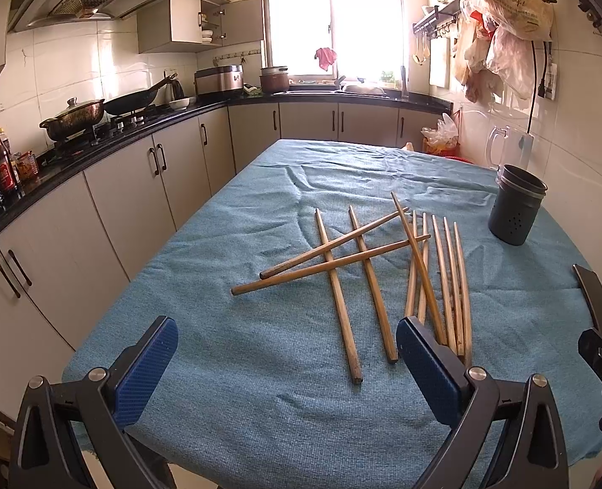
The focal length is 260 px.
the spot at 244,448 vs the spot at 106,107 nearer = spot at 244,448
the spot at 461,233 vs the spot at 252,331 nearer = spot at 252,331
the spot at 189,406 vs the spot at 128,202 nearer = spot at 189,406
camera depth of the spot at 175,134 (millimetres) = 1057
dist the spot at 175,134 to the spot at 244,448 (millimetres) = 1279
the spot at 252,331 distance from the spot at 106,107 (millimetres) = 1387
